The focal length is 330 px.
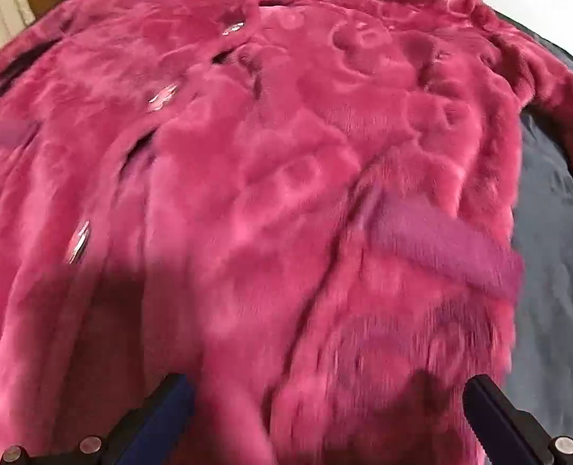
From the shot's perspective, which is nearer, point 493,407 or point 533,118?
point 493,407

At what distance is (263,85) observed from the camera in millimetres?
174

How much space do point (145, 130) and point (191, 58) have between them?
6.8 centimetres

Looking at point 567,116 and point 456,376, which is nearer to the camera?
point 456,376

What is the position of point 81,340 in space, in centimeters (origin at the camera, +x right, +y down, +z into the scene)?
(-9.1, 4.2, 11.7)

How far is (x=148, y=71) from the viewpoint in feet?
0.622

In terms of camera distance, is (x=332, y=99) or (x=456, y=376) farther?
(x=332, y=99)

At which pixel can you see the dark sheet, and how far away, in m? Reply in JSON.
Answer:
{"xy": [566, 279], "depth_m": 0.149}

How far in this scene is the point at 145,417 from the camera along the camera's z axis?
0.077 metres

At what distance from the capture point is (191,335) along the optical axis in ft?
0.358

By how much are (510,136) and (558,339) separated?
0.409ft

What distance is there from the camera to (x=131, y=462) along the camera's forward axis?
6.2 cm

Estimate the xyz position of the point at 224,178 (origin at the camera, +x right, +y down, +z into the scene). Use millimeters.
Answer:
(-28, -25, 145)

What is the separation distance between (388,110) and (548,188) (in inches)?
5.39

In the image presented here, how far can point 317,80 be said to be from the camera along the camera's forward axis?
17.7cm

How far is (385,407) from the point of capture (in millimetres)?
98

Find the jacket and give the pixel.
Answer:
(269,173)

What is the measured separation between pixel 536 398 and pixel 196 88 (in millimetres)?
257

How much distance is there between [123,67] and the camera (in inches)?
7.56
